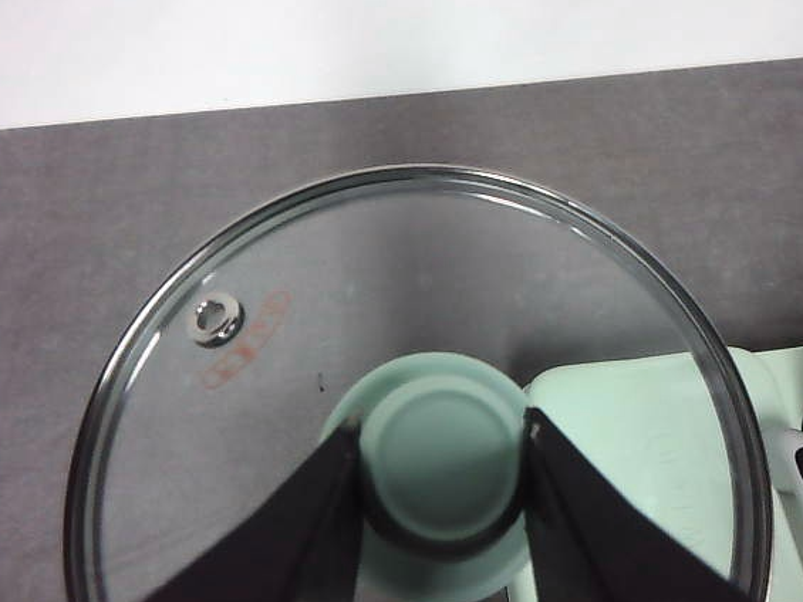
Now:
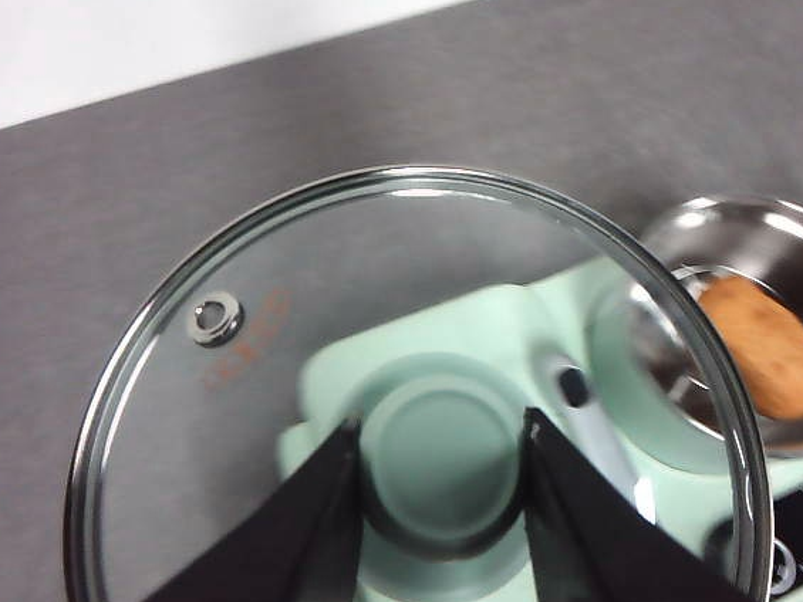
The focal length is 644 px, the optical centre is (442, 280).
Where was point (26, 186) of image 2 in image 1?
[275, 165]
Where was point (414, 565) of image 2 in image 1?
moved
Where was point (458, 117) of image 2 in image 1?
[674, 177]
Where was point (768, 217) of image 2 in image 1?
out of view
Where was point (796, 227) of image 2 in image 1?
out of view
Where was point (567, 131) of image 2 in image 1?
[783, 212]
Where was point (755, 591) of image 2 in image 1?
on the gripper
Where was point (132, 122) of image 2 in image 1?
[374, 127]
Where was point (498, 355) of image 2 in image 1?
hidden
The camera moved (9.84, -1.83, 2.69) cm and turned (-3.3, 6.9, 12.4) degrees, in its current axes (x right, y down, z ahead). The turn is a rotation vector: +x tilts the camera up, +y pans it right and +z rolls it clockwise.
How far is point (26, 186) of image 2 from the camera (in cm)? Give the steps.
Same point in image 1: (275, 165)
Lens distortion: small
Without the rotation = (275, 165) rotated by (3.3, -6.9, -12.4) degrees = (161, 170)
Shift in x = 161 - 26 = 135 px
Pixels from centre = 161 - 442 = -281 px
Depth = (focal length * move right - pixels from centre * move ahead) / shift = (644 * 9.84 - (-281) * 2.69) / 135 = (6336.96 - (-755.89)) / 135 = 7092.85 / 135 = 52.5 cm
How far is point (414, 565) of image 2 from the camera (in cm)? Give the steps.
Same point in image 1: it moved, so can't triangulate
Depth ~ 11.2 cm
